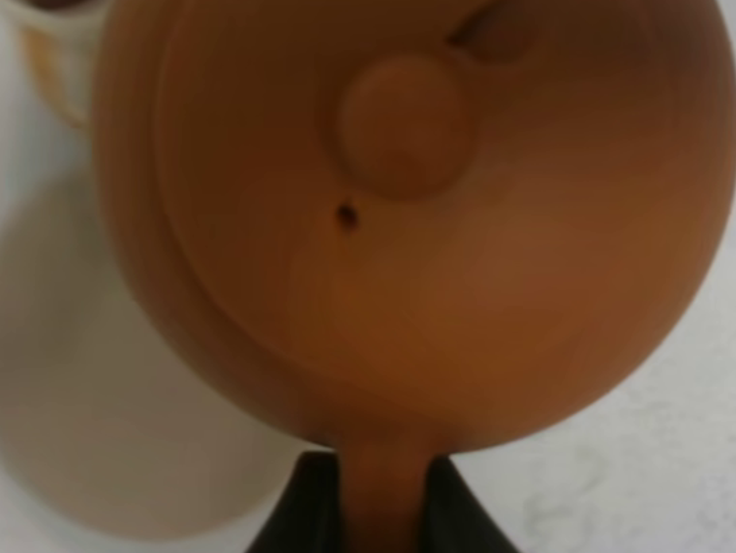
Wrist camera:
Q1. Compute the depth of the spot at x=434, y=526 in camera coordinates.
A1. 9.7 cm.

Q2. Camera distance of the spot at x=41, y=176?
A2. 23.0 cm.

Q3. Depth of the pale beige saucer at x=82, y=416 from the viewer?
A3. 23.7 cm.

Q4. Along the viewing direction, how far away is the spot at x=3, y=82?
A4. 22.9 cm.

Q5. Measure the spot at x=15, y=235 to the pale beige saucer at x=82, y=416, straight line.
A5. 5.5 cm.

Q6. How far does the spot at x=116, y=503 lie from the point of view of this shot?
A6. 23.8 cm.

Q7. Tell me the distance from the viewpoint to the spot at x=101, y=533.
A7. 24.0 cm.

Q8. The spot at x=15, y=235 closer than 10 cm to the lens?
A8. No.

